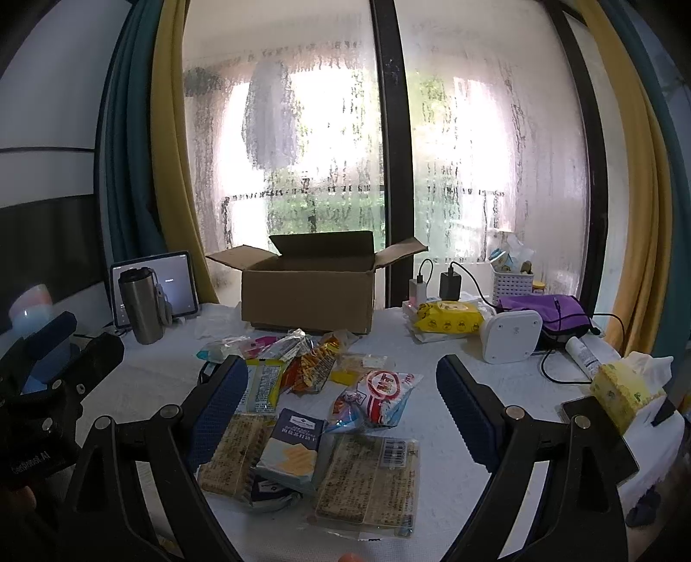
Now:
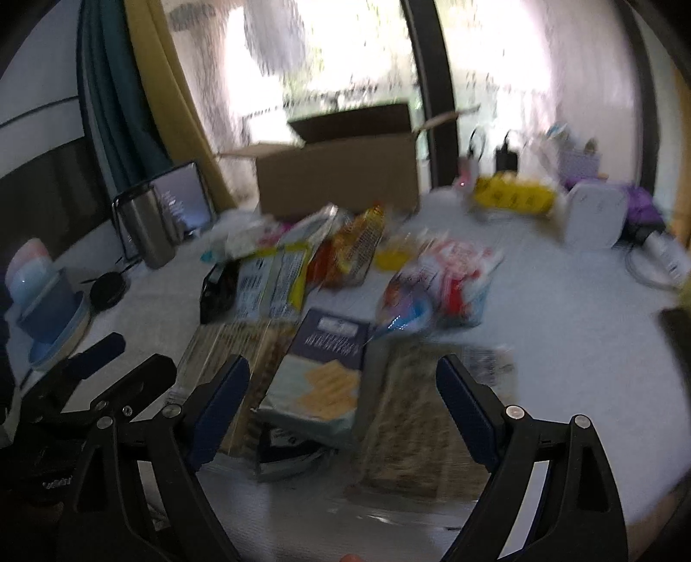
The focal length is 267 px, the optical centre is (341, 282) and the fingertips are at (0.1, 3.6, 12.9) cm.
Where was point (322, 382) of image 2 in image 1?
[293, 455]
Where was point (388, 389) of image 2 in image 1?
[334, 462]
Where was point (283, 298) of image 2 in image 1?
[265, 399]
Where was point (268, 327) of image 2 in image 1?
[256, 418]
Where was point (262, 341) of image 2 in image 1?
[253, 427]
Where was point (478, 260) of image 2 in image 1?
[398, 386]
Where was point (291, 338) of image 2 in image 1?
[272, 427]
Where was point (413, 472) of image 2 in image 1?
[348, 507]
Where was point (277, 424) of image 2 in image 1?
[265, 477]
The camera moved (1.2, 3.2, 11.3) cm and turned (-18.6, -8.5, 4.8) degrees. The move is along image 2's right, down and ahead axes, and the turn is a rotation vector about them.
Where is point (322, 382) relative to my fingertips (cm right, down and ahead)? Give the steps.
Match in image 1: (293, 455)
Lens distortion: too large to triangulate
Estimated depth ≈ 15.5 cm
Right of the camera ≈ -1.2 cm
Down from the camera ≈ 6.1 cm
From the fingertips = (right, down, depth) - fingertips = (-1.2, 6.1, 15.5) - (0.1, 3.6, 12.9) = (-1.3, 2.5, 2.6) cm
Between the fingers? no
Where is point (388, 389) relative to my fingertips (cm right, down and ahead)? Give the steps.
Match in image 1: (334, 462)
Lens distortion: too large to triangulate
Estimated depth ≈ 15.6 cm
Right of the camera ≈ 2.9 cm
Down from the camera ≈ 6.7 cm
From the fingertips = (right, down, depth) - fingertips = (2.9, 6.7, 15.6) - (0.1, 3.6, 12.9) = (2.8, 3.1, 2.7) cm
Between the fingers? no
